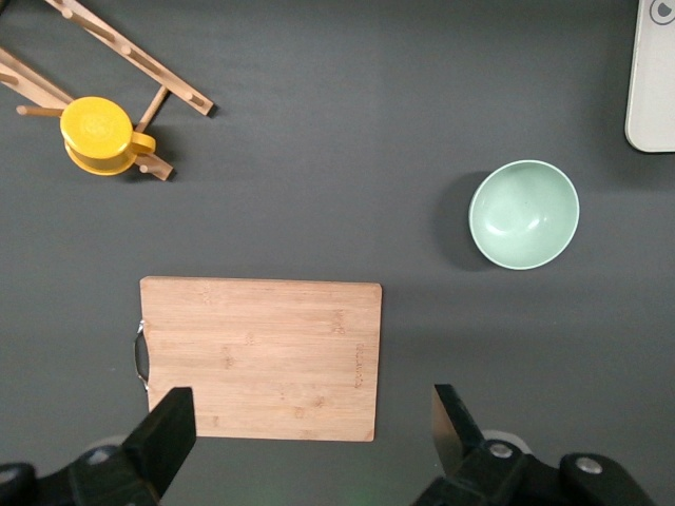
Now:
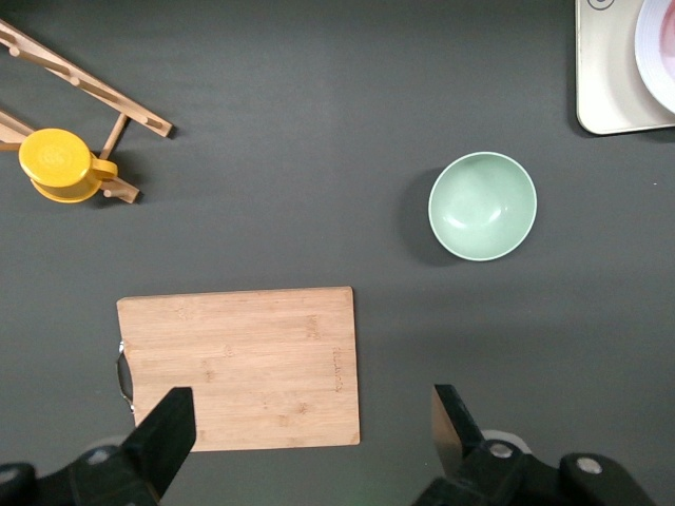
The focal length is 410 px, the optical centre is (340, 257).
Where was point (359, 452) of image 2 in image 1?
[371, 449]
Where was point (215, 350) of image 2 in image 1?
[237, 337]
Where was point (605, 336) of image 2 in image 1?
[627, 354]
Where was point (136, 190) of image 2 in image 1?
[170, 167]
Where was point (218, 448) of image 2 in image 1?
[231, 435]
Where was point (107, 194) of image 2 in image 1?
[143, 169]
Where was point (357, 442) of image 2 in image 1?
[370, 439]
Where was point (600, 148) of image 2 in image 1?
[643, 165]
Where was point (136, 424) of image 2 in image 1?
[149, 404]
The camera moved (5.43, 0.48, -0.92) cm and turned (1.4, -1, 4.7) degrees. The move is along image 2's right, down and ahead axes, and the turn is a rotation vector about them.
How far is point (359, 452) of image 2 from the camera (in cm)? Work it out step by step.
In image 1: (371, 449)
Lens distortion: small
With the camera's turn undone = (371, 449) rotated by (-1.4, 1, -4.7) degrees = (395, 458)
Parallax in x = 395 - 359 = 36 px
Pixels from centre = 395 - 340 = 55 px
Depth = (focal length × move right - pixels from centre × move ahead) / parallax = (410 × 5.43 - 55 × (-0.92)) / 36 = (2226.3 - (-50.6)) / 36 = 2276.9 / 36 = 63.2 cm
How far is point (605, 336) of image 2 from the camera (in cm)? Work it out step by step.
In image 1: (627, 354)
Lens distortion: small
With the camera's turn undone = (627, 354) rotated by (-1.4, 1, -4.7) degrees = (647, 341)
Parallax in x = 647 - 605 = 42 px
Pixels from centre = 647 - 340 = 307 px
Depth = (focal length × move right - pixels from centre × move ahead) / parallax = (410 × 5.43 - 307 × (-0.92)) / 42 = (2226.3 - (-282.44)) / 42 = 2508.74 / 42 = 59.7 cm
